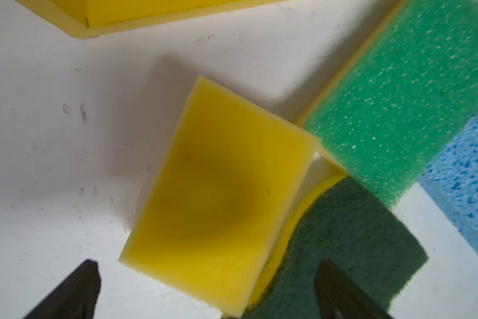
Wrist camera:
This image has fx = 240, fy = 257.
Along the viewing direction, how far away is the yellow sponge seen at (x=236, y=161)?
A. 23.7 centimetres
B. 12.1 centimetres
B
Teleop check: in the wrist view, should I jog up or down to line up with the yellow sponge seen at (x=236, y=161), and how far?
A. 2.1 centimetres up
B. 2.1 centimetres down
A
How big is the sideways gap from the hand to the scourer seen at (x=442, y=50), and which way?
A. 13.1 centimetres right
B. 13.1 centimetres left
A
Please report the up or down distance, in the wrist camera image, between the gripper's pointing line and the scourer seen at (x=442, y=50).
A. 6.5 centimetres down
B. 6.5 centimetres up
B
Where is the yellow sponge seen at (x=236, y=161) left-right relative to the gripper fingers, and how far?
1.7 centimetres right
